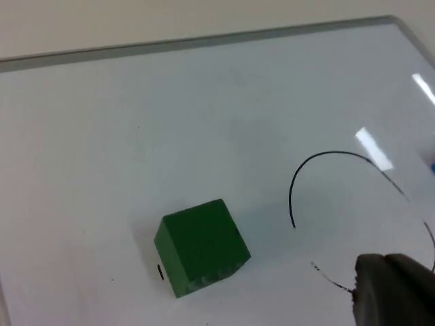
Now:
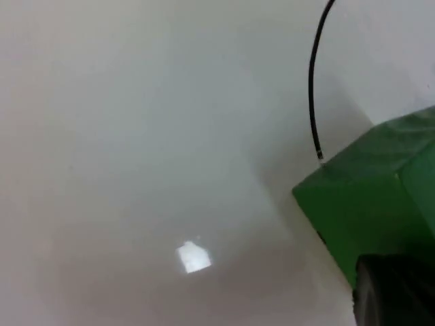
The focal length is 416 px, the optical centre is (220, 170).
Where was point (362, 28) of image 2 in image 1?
[314, 179]
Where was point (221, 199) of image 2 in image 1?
[251, 240]
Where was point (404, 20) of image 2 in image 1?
[335, 176]
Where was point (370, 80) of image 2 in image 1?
[318, 200]
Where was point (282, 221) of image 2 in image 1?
[277, 251]
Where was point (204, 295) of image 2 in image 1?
[243, 275]
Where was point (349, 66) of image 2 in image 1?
[308, 194]
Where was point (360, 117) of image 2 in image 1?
[313, 214]
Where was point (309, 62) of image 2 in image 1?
[289, 191]
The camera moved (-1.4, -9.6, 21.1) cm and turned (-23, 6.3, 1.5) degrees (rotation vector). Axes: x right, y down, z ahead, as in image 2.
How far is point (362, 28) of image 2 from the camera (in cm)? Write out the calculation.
Same point in image 1: (314, 179)
Lens distortion: small
Without the rotation = (314, 179) rotated by (23, -6.3, -1.5) degrees = (270, 3)
Disparity in x = 270 - 362 = -92 px
Pixels from centre = 270 - 220 = 50 px
Depth = (focal length × move right - pixels from centre × move ahead) / disparity = (416 × (-1.4) - 50 × 21.1) / (-92) = (-582.4 - 1055) / (-92) = -1637.4 / (-92) = 17.8 cm
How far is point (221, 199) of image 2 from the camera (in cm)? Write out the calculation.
Same point in image 1: (251, 240)
Lens distortion: small
Without the rotation = (251, 240) rotated by (23, -6.3, -1.5) degrees = (204, 70)
Disparity in y = 70 - 199 = -129 px
Pixels from centre = 70 - 170 = -100 px
Depth = (focal length × move down - pixels from centre × move ahead) / disparity = (416 × (-9.6) - (-100) × 21.1) / (-129) = (-3993.6 - (-2110)) / (-129) = -1883.6 / (-129) = 14.6 cm
